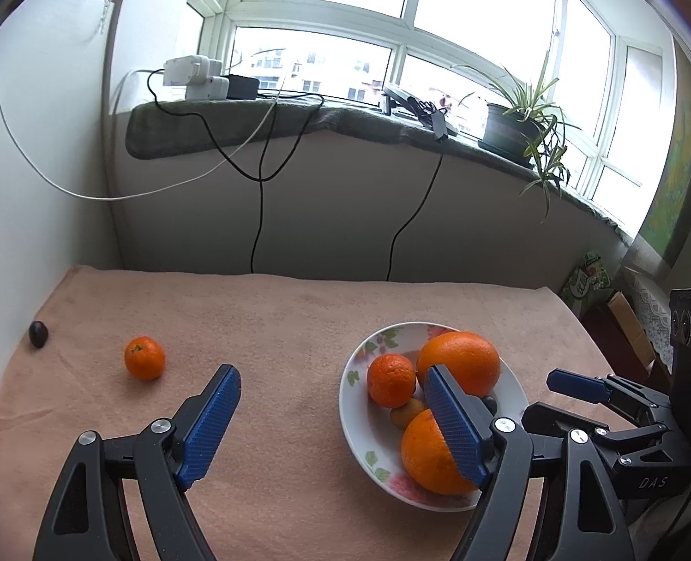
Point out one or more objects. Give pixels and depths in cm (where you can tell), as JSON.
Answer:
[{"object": "white wall", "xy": [24, 206]}, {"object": "pink cloth", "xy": [269, 317], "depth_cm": 27.5}, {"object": "dark plum", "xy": [38, 332]}, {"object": "loose tangerine", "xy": [144, 358], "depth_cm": 17.7}, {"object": "potted plant", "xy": [522, 119], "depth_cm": 41.4}, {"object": "plate", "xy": [352, 428], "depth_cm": 17.4}]

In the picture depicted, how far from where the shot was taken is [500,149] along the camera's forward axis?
0.49 meters

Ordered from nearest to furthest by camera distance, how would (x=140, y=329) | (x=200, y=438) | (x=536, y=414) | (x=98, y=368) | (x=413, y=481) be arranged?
(x=200, y=438)
(x=536, y=414)
(x=413, y=481)
(x=98, y=368)
(x=140, y=329)

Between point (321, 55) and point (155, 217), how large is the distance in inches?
38.10

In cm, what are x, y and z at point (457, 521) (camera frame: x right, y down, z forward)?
(8.6, 17.5, 14.1)

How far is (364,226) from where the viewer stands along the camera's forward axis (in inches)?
18.08

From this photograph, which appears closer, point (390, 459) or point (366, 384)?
point (390, 459)

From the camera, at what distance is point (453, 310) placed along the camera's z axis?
1.150 ft

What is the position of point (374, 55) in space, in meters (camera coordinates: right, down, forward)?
(0.132, -0.935, 0.899)

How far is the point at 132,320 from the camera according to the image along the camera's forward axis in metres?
0.23

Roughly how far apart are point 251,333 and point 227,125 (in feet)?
0.94

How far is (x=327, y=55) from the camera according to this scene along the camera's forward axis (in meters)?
0.88

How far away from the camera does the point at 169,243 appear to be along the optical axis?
0.41 meters

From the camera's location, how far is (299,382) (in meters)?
0.23

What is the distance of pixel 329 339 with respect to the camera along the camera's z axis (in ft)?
0.89

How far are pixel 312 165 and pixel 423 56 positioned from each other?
1.00 m

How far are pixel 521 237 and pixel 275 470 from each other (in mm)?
648

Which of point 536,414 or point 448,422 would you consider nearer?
point 448,422
